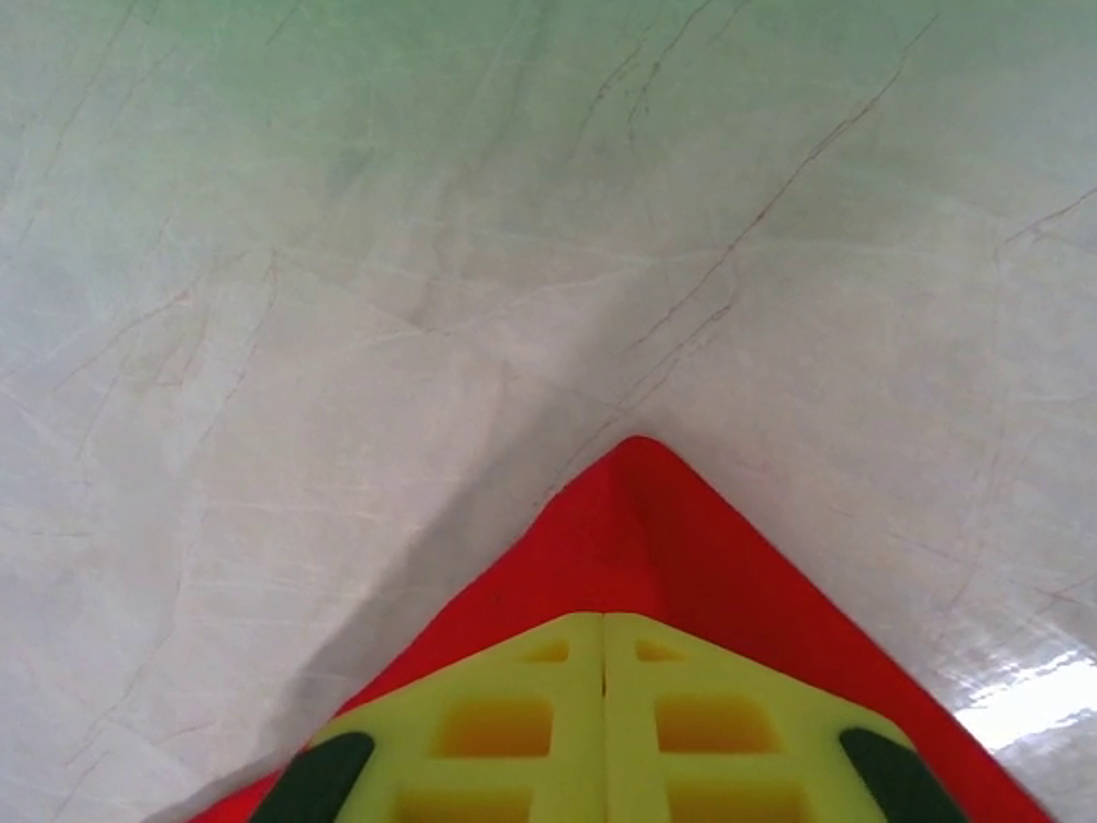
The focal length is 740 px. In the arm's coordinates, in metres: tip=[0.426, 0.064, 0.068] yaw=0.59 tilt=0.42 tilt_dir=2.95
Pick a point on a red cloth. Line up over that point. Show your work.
Red cloth: pixel (634, 537)
Spot straight below the gripper: (676, 526)
Offset right in the picture ≈ -0.007 m
Offset up in the picture ≈ -0.002 m
Picture right, in the arm's axes = (cos(yaw), sin(yaw)) = (cos(0.59), sin(0.59)) = (0.831, 0.556)
Picture up, in the arm's axes = (-sin(yaw), cos(yaw)) = (-0.556, 0.831)
Move = offset right × picture right + offset up × picture up = -0.007 × (0.831, 0.556) + (-0.002) × (-0.556, 0.831) = (-0.005, -0.006) m
Goal = tip + move = (0.426, 0.064) + (-0.005, -0.006) = (0.421, 0.058) m
Length of the move = √((-0.005)² + (-0.006)²) = 0.008 m
Lined up to begin with (within 0.02 m)? 0.008 < 0.02, so yes
